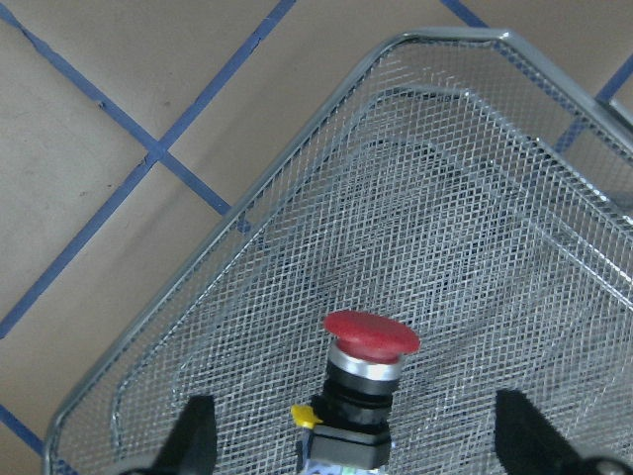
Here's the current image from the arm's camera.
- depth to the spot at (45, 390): 35.7 centimeters
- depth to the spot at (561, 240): 31.7 centimeters
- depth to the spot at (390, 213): 33.0 centimeters
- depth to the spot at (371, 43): 35.2 centimeters
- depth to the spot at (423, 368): 31.5 centimeters
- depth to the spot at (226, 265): 24.1 centimeters
